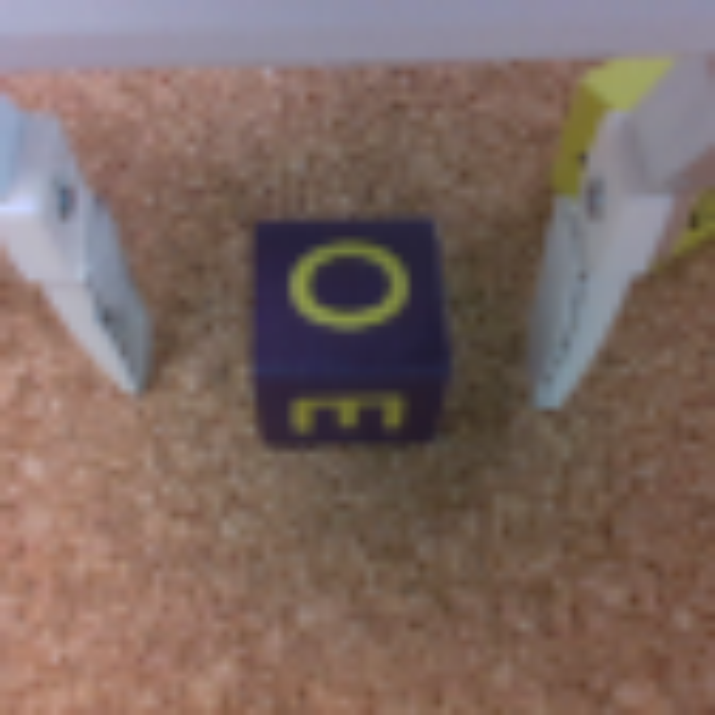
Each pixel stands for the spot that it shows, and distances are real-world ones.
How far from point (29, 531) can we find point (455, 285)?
0.339 feet

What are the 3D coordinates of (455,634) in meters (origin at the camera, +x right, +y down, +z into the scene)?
(0.016, 0.051, 0.166)

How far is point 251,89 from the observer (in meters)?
0.232

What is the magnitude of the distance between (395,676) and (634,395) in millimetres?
78

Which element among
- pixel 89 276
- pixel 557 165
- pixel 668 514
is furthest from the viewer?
pixel 557 165

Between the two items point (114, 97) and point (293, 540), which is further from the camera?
point (114, 97)

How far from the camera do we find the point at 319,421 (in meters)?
0.171

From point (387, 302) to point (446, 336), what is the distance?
0.013m

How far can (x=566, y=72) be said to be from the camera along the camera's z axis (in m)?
0.239

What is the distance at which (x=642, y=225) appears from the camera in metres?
0.148

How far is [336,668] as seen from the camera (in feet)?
0.532

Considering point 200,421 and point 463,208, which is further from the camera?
point 463,208

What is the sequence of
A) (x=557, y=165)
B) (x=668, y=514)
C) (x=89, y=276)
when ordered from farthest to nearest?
(x=557, y=165)
(x=668, y=514)
(x=89, y=276)

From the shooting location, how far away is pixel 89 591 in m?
0.167

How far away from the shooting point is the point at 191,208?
212 millimetres

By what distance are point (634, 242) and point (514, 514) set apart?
2.33 inches

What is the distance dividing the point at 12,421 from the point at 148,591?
4.7 centimetres

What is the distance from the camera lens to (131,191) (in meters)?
0.214

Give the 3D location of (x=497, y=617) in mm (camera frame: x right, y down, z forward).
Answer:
(25, 48, 168)

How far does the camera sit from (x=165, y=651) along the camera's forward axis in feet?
0.532

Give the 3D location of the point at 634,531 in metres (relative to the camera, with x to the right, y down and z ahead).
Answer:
(0.053, 0.034, 0.177)

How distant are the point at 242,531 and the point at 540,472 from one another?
6.1 cm
